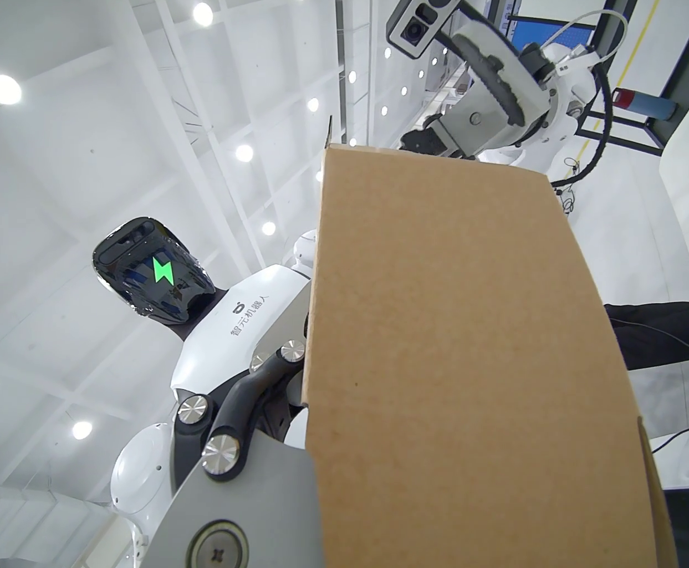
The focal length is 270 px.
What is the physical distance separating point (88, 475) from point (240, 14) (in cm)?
715.4

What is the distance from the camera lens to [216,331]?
38.9cm

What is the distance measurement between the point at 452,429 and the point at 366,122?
6.258 meters

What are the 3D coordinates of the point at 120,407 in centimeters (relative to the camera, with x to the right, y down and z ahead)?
(-346.3, 190.8, 389.3)

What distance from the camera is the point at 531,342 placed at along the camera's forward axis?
0.065 metres

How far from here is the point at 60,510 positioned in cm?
357.3

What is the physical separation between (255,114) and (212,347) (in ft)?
14.452

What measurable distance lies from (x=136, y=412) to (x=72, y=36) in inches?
196.16

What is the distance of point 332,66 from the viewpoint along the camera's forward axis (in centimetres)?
424.1

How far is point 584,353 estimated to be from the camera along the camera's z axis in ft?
0.212

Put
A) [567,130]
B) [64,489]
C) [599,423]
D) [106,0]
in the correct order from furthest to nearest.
[64,489] > [106,0] > [567,130] > [599,423]

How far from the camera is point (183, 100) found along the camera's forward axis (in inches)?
118.90

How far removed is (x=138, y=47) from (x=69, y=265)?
8.595 feet

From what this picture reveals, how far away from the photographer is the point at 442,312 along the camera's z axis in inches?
2.60

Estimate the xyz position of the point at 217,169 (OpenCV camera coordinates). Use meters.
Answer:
(-1.862, -1.653, 3.646)

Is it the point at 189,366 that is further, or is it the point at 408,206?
the point at 189,366

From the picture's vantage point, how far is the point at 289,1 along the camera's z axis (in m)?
3.318

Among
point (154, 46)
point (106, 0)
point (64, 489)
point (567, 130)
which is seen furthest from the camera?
point (64, 489)

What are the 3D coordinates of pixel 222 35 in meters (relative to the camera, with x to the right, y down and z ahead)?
(-1.557, -3.160, 2.991)

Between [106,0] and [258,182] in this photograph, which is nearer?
[106,0]

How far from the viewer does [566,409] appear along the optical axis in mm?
59

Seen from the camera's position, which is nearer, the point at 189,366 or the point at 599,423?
the point at 599,423

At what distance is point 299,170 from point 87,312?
379.1cm
